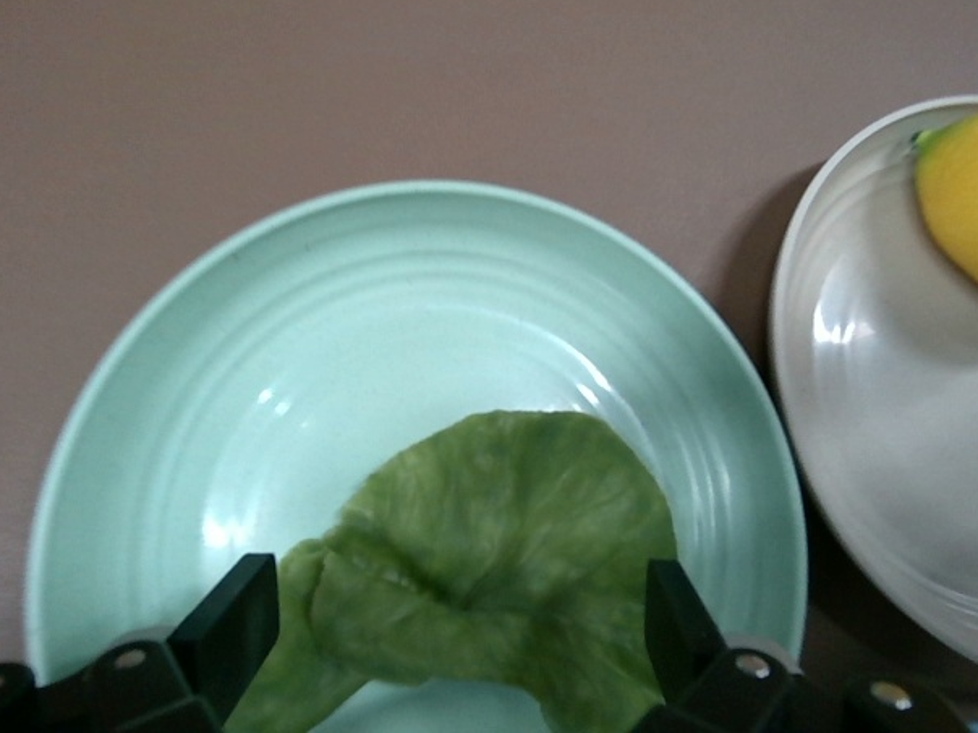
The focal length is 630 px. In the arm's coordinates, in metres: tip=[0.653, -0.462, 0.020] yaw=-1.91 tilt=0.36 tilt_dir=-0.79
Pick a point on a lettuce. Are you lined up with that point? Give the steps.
Lettuce: at (497, 557)
Going straight down, the gripper lands at: (459, 584)
Offset right in the image: about 0.011 m
Offset up in the image: about 0.007 m
Image right, in the arm's axes = (cos(yaw), sin(yaw)) = (cos(-1.91), sin(-1.91)) = (-0.333, -0.943)
Image up, in the arm's axes = (-sin(yaw), cos(yaw)) = (0.943, -0.333)
Move = offset right * image right + offset up * image up = 0.011 * (-0.333, -0.943) + 0.007 * (0.943, -0.333) = (0.003, -0.013) m
Target = tip + move = (0.653, -0.462) + (0.003, -0.013) = (0.656, -0.475) m
Distance to move = sqrt(0.003^2 + (-0.013)^2) = 0.013 m
Lined up (within 0.02 m)? 0.013 < 0.02, so yes
